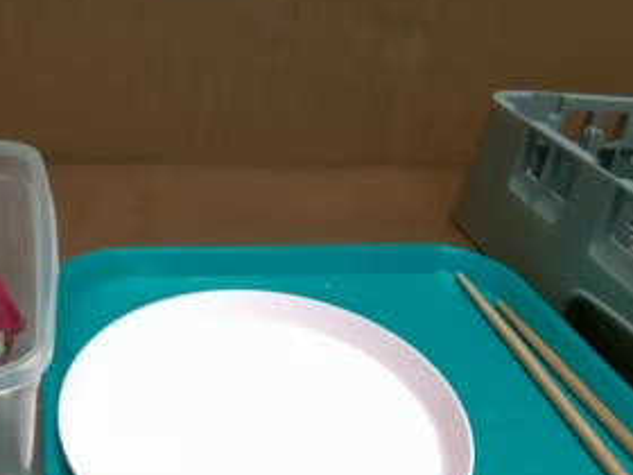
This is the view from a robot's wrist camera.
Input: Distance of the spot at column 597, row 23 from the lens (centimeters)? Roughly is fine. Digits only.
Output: 68
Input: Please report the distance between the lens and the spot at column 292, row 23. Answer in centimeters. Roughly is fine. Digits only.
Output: 59
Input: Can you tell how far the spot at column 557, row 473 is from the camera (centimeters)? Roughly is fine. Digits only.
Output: 35
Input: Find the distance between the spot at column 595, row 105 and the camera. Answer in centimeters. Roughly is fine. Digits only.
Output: 60
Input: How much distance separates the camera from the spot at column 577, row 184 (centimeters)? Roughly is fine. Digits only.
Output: 48
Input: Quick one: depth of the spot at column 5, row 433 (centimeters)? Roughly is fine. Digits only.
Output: 21
